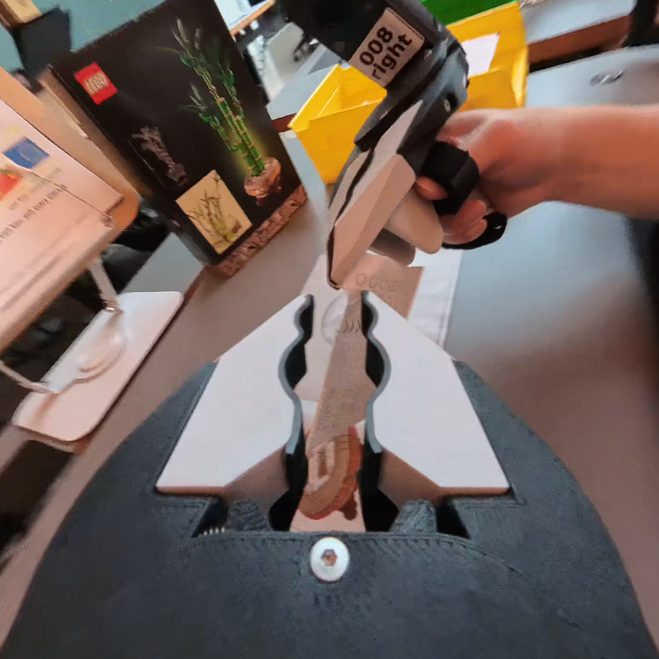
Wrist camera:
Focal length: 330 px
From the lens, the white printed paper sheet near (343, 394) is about 0.166 m away.
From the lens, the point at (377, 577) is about 0.048 m away.
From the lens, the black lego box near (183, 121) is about 0.379 m away.
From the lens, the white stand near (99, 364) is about 0.449 m away.
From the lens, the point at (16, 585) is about 0.302 m away.
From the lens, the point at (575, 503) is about 0.060 m away.
